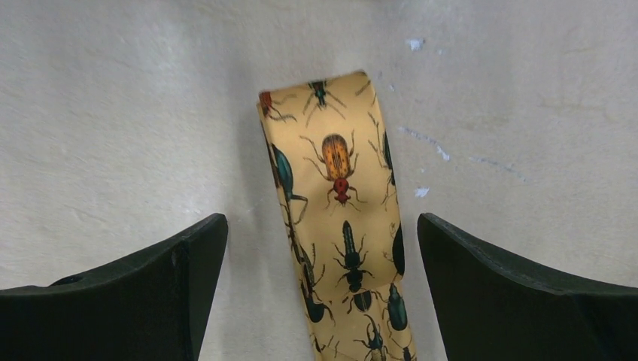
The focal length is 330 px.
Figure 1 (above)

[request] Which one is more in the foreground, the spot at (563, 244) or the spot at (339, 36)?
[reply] The spot at (339, 36)
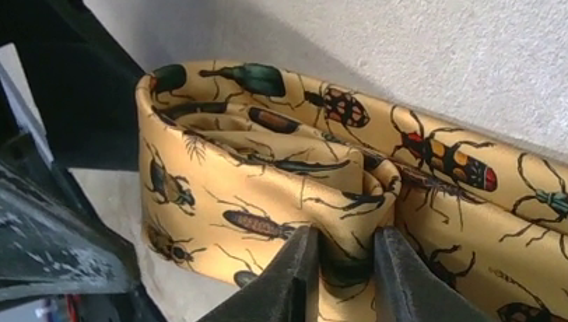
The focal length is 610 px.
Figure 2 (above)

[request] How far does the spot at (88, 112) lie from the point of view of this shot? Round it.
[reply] Around 23 centimetres
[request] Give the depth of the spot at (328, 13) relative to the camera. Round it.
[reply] Around 17 centimetres
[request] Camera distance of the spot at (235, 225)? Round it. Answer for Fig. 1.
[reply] Around 16 centimetres
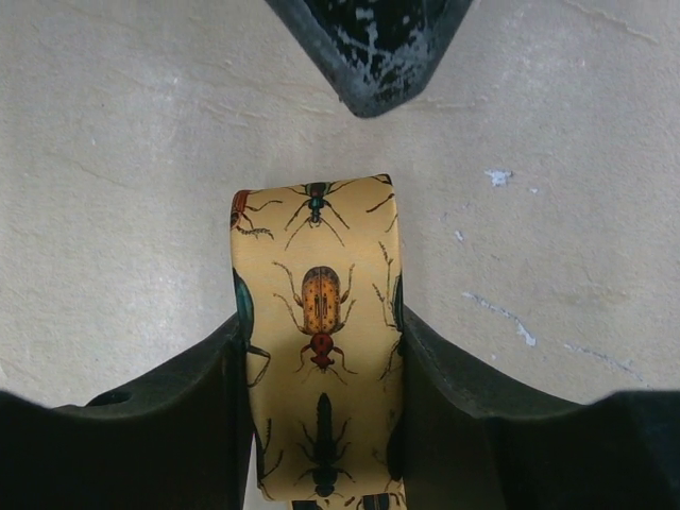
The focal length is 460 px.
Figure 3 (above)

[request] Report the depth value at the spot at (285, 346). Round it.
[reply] Around 11 centimetres
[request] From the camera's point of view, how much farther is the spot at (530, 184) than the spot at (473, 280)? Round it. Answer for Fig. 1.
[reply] Around 7 centimetres
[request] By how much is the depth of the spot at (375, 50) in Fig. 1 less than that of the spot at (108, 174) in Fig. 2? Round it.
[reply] 19 centimetres
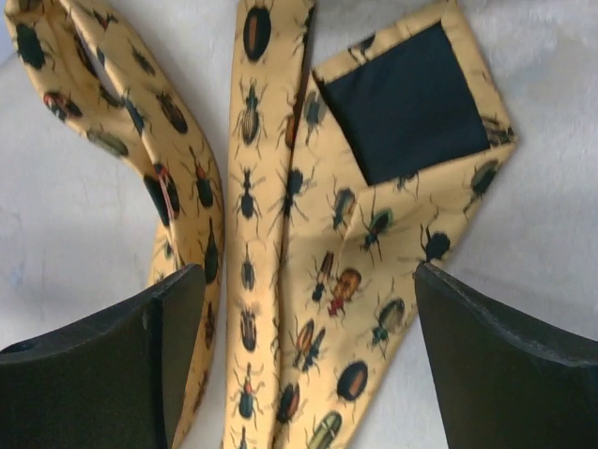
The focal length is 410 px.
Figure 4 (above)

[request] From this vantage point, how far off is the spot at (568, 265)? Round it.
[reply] Around 14 centimetres
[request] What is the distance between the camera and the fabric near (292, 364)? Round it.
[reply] Around 20 centimetres
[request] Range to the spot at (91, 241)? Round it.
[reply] Around 25 centimetres
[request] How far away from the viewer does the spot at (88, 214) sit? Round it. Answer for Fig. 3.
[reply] Around 15 centimetres
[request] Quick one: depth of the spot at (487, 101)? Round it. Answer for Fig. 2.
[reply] Around 13 centimetres
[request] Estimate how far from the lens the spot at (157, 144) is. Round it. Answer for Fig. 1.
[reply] Around 15 centimetres
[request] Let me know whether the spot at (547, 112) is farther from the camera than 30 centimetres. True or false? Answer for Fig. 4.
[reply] False
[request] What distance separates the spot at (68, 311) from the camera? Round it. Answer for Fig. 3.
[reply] Around 15 centimetres
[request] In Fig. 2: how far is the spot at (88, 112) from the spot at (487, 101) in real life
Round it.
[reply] Around 15 centimetres
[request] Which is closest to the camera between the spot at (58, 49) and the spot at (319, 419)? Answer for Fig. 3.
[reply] The spot at (319, 419)
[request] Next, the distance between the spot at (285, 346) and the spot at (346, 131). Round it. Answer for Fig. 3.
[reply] Around 7 centimetres
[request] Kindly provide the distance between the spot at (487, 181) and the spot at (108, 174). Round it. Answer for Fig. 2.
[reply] Around 26 centimetres
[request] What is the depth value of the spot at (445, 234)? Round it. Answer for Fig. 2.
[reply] Around 14 centimetres
